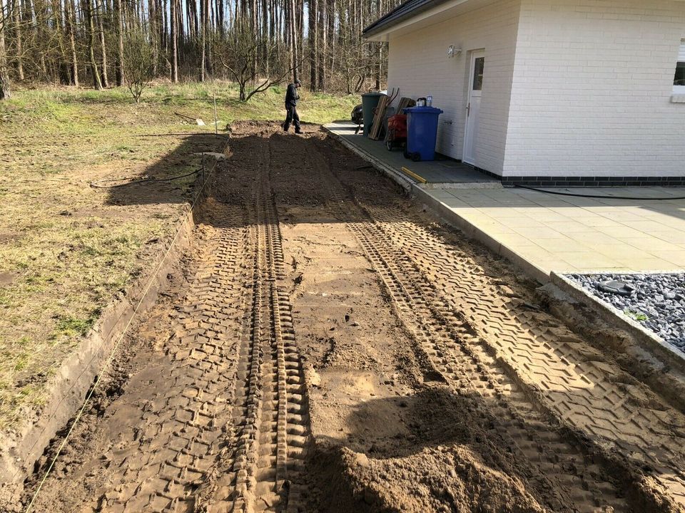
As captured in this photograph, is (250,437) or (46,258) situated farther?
(46,258)

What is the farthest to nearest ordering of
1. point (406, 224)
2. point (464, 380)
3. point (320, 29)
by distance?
point (320, 29), point (406, 224), point (464, 380)

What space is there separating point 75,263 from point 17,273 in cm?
53

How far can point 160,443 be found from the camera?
3.15 metres

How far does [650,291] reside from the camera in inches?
192

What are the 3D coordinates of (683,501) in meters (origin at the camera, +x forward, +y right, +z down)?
(2.65, 1.75, 1.26)

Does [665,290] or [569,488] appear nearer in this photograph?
[569,488]

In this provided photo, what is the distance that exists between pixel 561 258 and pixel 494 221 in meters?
1.64

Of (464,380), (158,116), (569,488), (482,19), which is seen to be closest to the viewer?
(569,488)

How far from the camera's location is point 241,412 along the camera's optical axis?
342cm

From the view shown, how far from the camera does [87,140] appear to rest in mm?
15938

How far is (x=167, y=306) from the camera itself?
16.8 ft

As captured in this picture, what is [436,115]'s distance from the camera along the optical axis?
39.5 ft

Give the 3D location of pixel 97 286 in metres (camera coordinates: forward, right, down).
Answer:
(4.86, -2.31, 0.29)

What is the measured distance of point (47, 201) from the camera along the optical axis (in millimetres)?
8227

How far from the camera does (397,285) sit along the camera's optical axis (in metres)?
5.56

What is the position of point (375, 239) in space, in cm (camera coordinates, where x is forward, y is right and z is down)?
(717, 46, -23)

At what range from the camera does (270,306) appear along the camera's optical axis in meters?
5.00

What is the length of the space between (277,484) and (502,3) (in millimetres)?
9567

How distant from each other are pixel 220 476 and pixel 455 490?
128cm

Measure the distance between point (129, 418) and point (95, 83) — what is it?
31.1 m

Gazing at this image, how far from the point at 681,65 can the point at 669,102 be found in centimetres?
71
